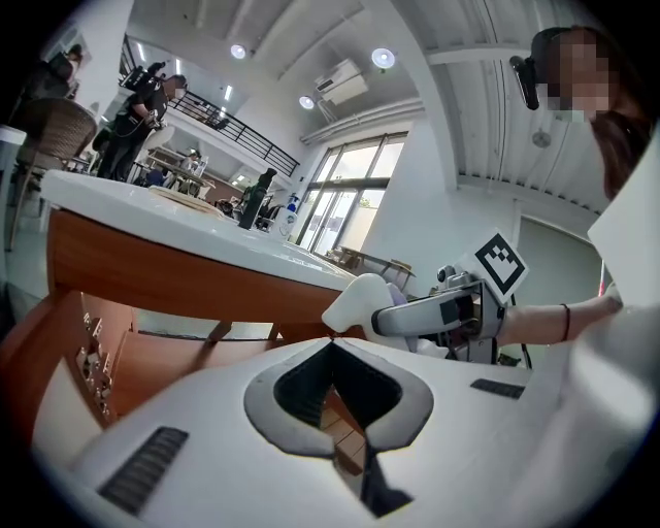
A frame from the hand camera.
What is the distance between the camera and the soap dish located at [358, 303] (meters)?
Depth: 0.155 meters.

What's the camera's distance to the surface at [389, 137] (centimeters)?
355.7 centimeters, roughly.

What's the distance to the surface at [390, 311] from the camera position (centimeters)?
It's 12.6 centimeters away.

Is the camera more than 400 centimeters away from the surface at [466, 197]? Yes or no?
no

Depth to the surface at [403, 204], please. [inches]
Estimated at 100.1 inches.

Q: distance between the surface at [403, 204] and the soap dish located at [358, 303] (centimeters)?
About 289.8 centimeters apart.

